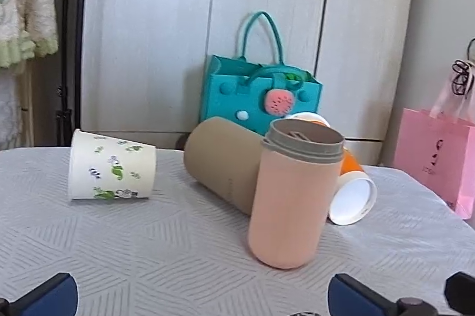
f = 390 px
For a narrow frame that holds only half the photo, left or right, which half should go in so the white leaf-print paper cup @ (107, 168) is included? Left
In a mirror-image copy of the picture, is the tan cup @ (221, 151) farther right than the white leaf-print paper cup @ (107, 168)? No
